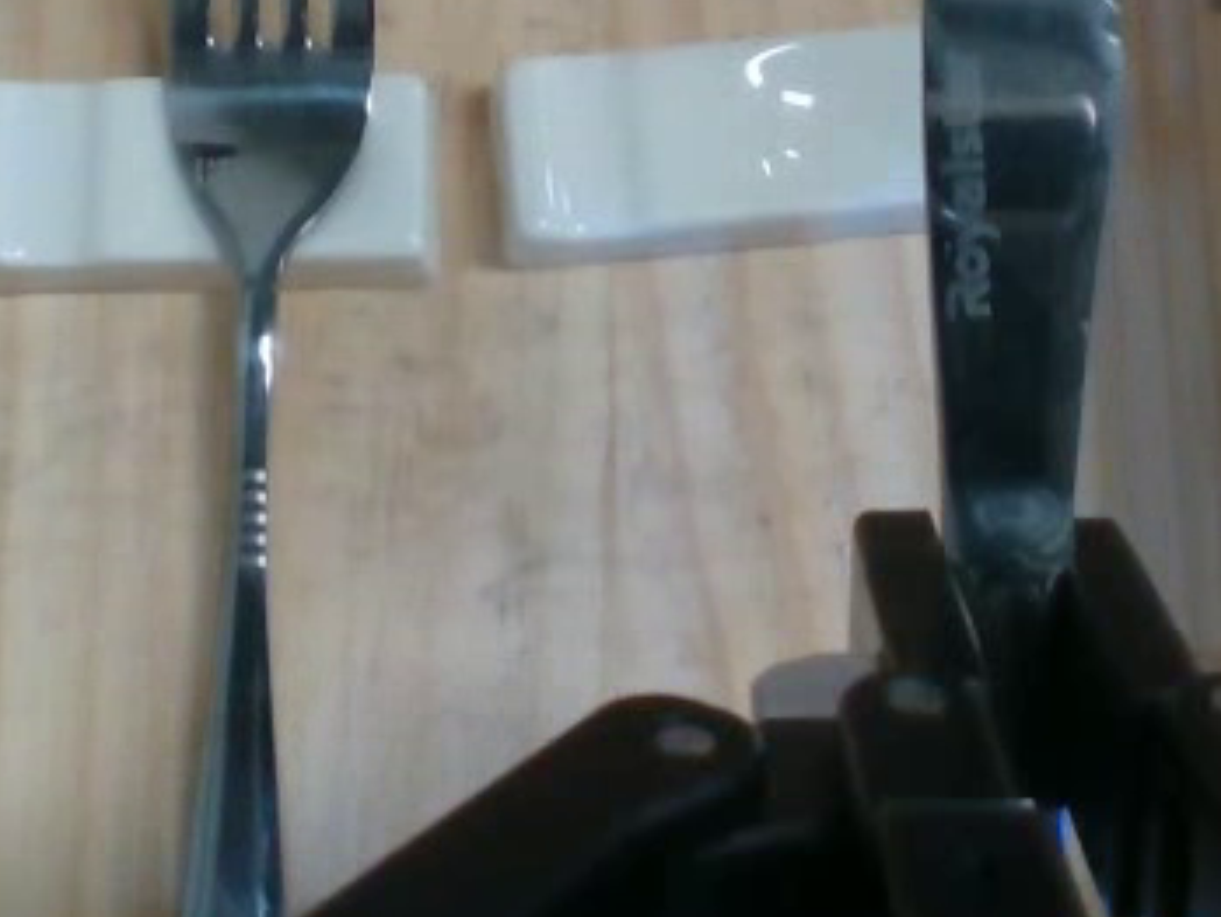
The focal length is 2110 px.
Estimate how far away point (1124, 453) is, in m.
0.35
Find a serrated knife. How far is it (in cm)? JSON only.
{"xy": [1019, 50], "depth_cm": 16.0}
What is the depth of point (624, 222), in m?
0.34
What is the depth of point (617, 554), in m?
0.34
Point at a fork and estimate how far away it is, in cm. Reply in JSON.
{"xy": [264, 365], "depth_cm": 32.6}
